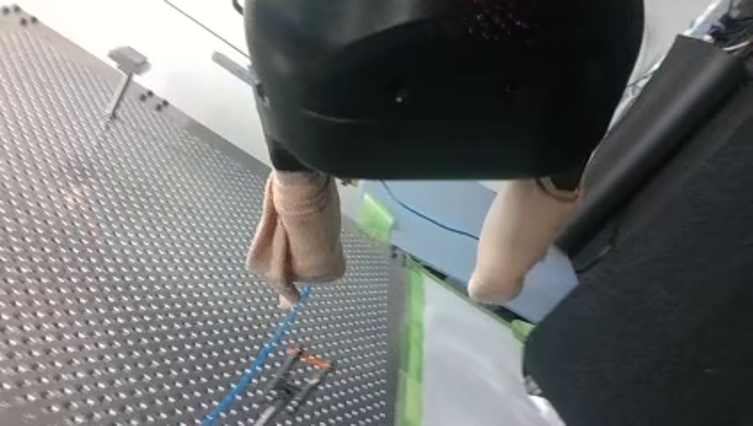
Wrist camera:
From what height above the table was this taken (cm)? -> 43.4 centimeters
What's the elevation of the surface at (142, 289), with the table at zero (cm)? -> 0.0 centimeters
